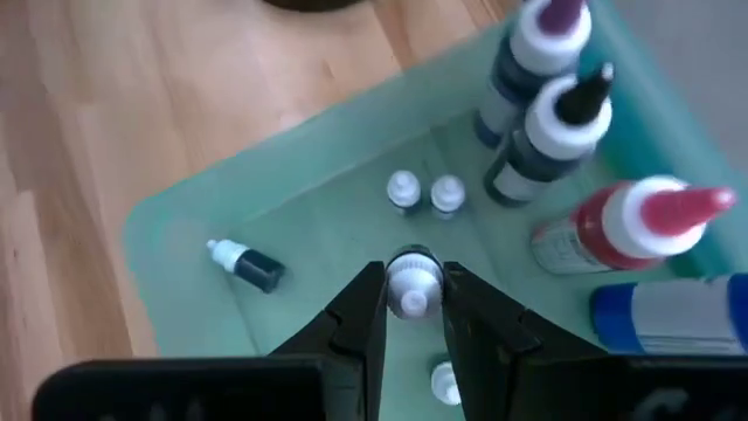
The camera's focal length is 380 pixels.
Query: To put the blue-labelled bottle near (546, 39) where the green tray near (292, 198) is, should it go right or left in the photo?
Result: Left
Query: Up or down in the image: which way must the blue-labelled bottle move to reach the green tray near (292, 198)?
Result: Down
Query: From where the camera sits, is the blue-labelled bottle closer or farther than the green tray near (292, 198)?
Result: Closer
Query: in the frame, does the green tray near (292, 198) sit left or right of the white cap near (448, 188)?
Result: Left
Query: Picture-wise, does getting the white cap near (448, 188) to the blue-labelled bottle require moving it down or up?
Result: Up
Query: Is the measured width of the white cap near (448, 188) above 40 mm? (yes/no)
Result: No
